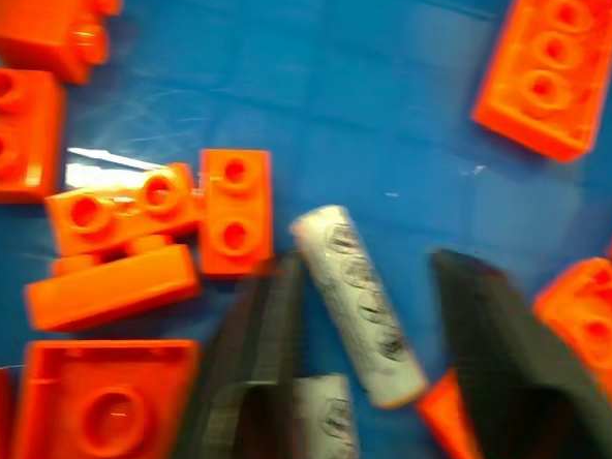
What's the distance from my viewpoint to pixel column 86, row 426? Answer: Estimated at 8.2 centimeters.
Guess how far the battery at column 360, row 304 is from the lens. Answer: Approximately 10.2 centimeters.
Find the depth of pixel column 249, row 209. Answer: 10.4 centimeters, roughly.
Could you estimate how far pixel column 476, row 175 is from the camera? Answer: About 12.7 centimeters.
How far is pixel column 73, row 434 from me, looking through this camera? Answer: It's 8.2 centimeters away.
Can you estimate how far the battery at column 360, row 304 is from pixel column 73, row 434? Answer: Approximately 6.9 centimeters.
